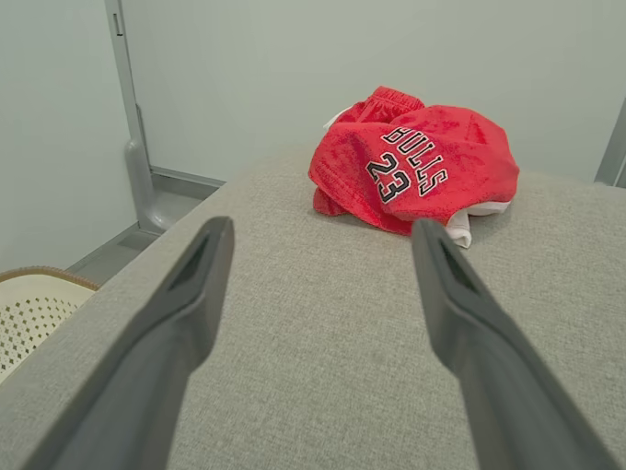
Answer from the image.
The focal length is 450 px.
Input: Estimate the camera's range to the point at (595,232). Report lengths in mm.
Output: 390 mm
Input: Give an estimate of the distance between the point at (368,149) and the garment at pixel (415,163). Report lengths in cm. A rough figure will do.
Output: 4 cm
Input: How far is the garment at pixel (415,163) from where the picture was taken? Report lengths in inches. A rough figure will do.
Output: 14 in
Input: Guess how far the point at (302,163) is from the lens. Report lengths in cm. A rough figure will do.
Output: 51 cm
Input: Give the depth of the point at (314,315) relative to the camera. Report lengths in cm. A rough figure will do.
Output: 31 cm
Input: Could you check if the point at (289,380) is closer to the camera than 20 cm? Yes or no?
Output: no
